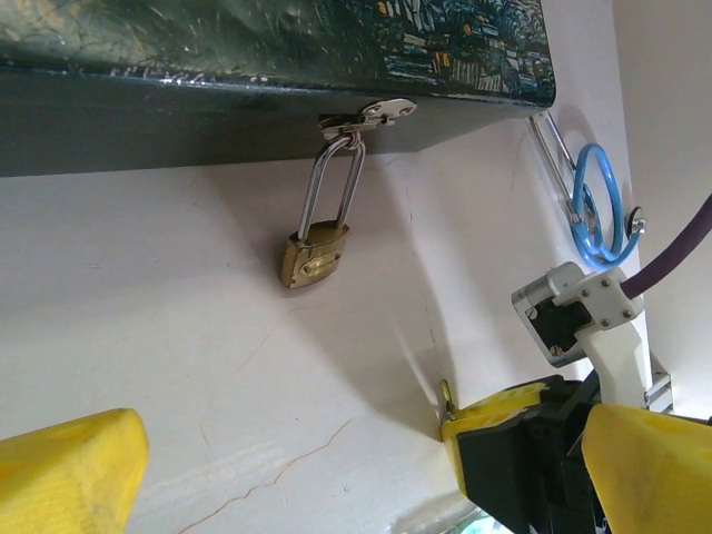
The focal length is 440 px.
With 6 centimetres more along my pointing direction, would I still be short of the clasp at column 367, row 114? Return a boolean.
true
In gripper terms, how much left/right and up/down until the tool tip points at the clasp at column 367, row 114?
Shift it 0.1 centimetres right and 5.5 centimetres up.
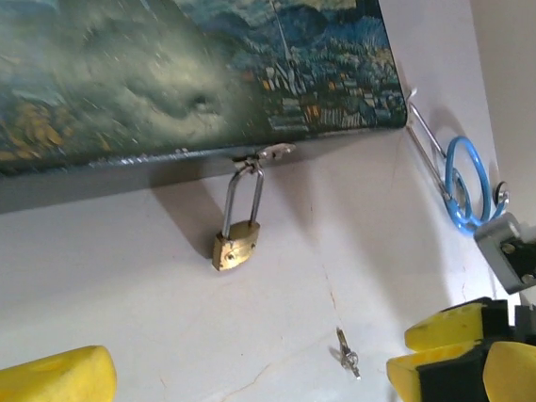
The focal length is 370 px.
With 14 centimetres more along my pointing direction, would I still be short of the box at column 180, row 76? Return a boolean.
false
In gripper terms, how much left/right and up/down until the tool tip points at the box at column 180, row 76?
Shift it 4.5 centimetres left and 6.2 centimetres up.
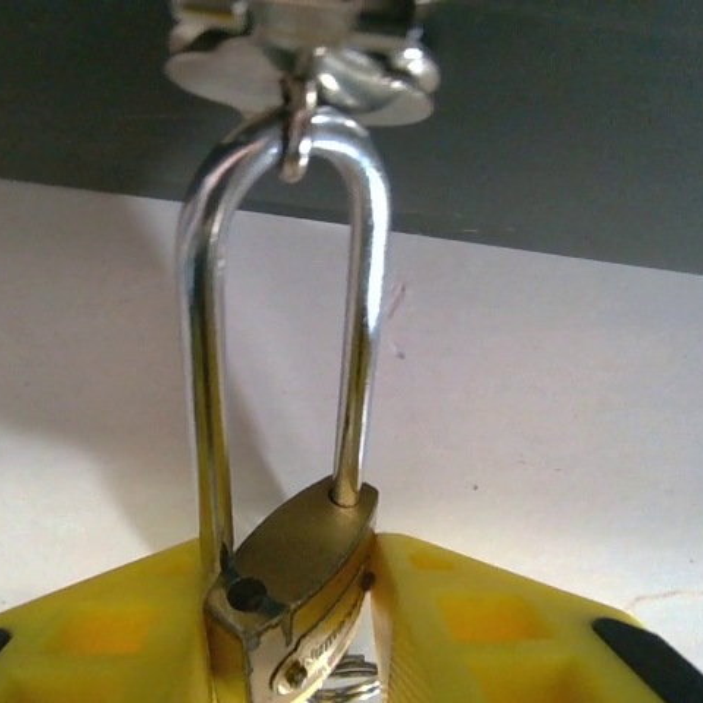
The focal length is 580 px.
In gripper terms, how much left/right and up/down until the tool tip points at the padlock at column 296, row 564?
Shift it 0.0 centimetres left and 1.1 centimetres up.
